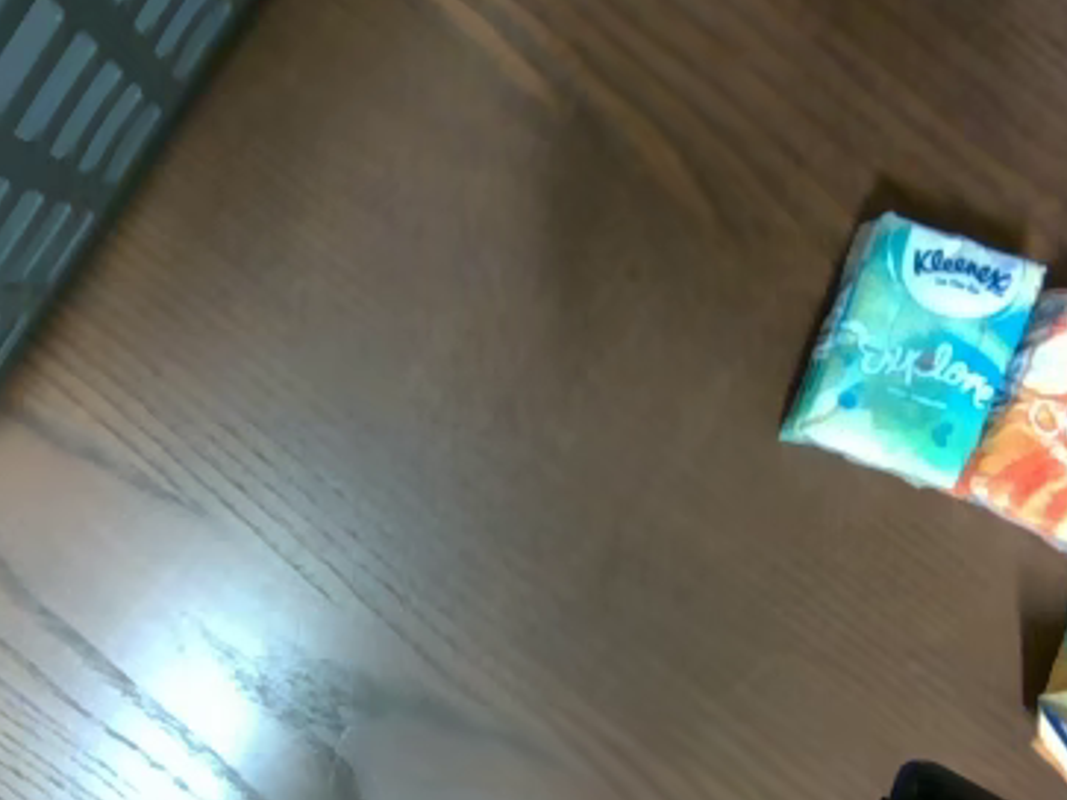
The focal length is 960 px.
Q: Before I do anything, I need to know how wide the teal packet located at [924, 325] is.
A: ~0.054m.
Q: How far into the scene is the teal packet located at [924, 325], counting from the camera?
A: ~0.287m.
